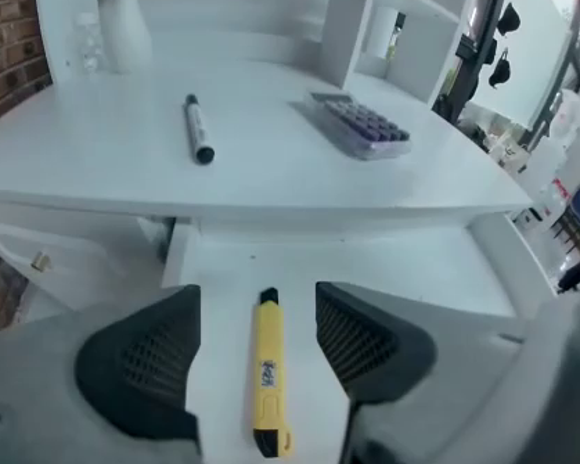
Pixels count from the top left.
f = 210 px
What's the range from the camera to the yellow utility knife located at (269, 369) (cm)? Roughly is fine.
19 centimetres.
